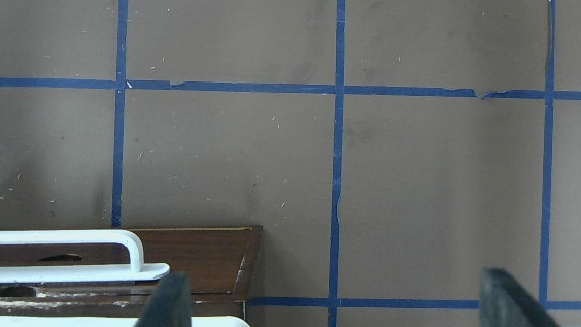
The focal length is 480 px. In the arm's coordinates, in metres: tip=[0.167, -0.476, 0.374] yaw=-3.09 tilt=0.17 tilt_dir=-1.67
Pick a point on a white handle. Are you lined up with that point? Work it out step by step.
White handle: pixel (136, 270)
Going straight down, the gripper lands at: (301, 183)
Offset right in the picture ≈ -0.143 m
Offset up in the picture ≈ -0.058 m
Picture right, in the arm's axes = (cos(yaw), sin(yaw)) = (cos(-3.09), sin(-3.09)) = (-0.999, -0.052)
Picture up, in the arm's axes = (-sin(yaw), cos(yaw)) = (0.052, -0.999)
Move = offset right · picture right + offset up · picture up = -0.143 · (-0.999, -0.052) + (-0.058) · (0.052, -0.999) = (0.140, 0.065) m
New position = tip + move = (0.167, -0.476) + (0.140, 0.065) = (0.307, -0.411) m
Length of the move = √(0.140² + 0.065²) = 0.154 m
Lined up (within 0.02 m)? 0.154 ≥ 0.02, so no
